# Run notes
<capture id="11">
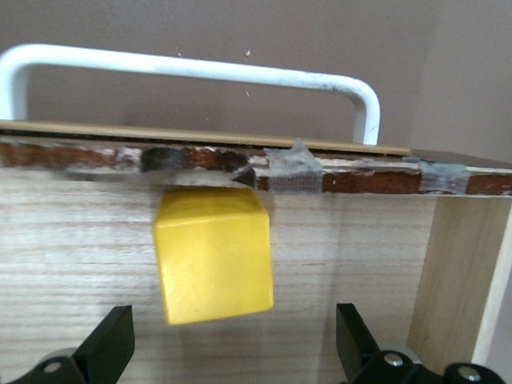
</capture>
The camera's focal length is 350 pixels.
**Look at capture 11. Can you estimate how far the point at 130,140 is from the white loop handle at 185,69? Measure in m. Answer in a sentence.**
A straight line from the white loop handle at 185,69 to the point at 130,140 would be 0.037 meters long.

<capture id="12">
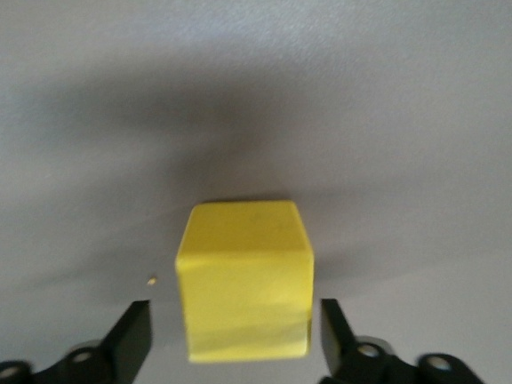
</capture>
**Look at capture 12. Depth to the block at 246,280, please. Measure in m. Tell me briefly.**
The depth of the block at 246,280 is 0.129 meters.

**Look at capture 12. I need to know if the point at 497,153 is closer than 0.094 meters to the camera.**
no

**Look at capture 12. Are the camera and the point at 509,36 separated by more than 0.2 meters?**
no

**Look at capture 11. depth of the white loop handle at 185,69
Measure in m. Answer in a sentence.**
The distance between the camera and the white loop handle at 185,69 comes out to 0.141 meters.

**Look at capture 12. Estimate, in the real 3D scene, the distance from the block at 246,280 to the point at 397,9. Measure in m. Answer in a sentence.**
Going straight from the block at 246,280 to the point at 397,9 covers 0.126 meters.

